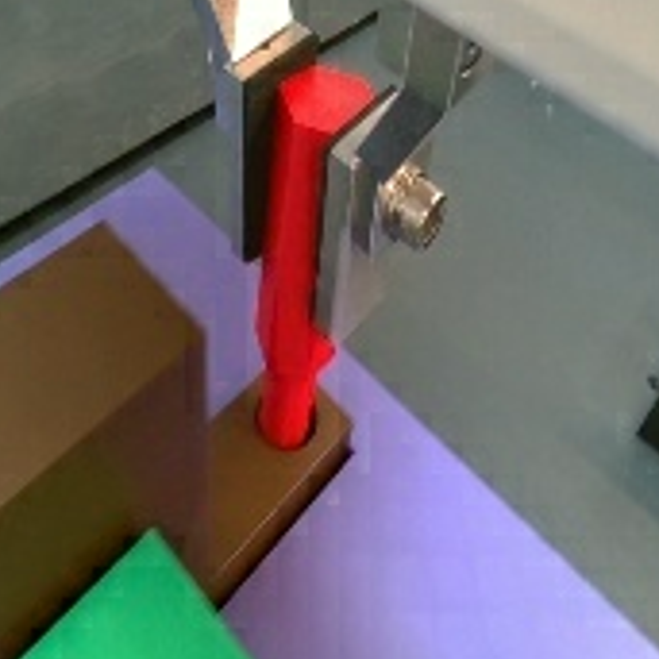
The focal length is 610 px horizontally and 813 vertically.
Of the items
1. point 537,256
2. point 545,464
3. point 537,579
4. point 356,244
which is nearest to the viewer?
point 356,244

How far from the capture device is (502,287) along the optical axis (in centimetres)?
33.4

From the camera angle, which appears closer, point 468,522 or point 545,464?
point 468,522

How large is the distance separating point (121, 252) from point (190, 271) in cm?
12.0

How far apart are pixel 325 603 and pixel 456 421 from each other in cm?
13.1

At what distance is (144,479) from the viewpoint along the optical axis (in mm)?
103

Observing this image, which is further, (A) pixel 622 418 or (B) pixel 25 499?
(A) pixel 622 418

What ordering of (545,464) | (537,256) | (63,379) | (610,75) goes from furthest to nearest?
(537,256) → (545,464) → (63,379) → (610,75)

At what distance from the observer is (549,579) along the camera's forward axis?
0.178 metres

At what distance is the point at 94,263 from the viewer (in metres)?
0.105

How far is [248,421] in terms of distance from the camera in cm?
18.1

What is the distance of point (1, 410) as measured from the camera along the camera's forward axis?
0.086 metres

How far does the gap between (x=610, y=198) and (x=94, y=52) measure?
316 mm

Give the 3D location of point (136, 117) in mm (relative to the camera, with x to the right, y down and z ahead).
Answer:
(-111, -92, 344)

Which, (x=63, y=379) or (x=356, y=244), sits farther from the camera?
(x=356, y=244)

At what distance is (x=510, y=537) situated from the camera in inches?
7.24

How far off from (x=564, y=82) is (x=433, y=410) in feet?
0.726

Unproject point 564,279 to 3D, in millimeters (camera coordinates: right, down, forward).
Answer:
(127, -20, 346)

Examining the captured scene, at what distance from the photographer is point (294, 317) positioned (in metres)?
0.155

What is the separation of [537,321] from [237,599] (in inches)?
8.57

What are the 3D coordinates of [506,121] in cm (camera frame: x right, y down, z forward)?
(11.9, -10.5, 43.2)

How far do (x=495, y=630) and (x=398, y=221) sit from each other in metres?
0.098

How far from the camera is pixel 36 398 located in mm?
88
